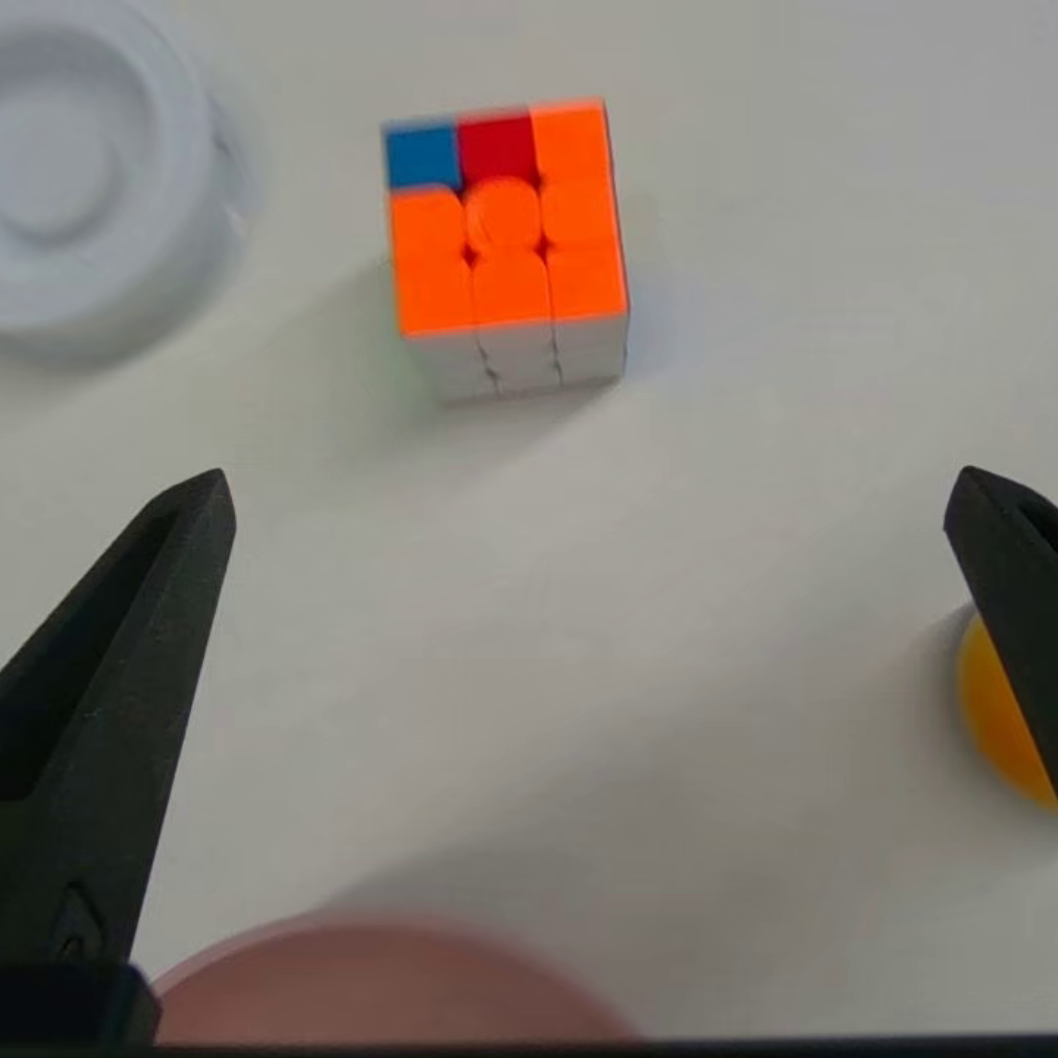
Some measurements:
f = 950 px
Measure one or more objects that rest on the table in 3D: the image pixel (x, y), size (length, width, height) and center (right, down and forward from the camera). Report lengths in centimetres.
- rubik's cube: [504, 232], [5.9, 5.5, 5.7], [-0.4, -7.0, 25.9] cm

